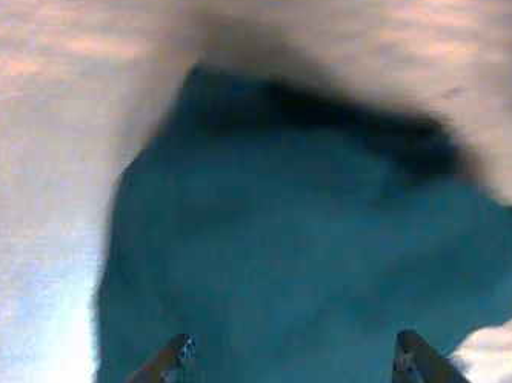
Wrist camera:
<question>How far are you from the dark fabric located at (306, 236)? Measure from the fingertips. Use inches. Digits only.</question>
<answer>7.3</answer>
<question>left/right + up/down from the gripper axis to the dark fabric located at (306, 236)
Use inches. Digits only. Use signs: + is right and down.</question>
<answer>(0.5, 3.1)</answer>
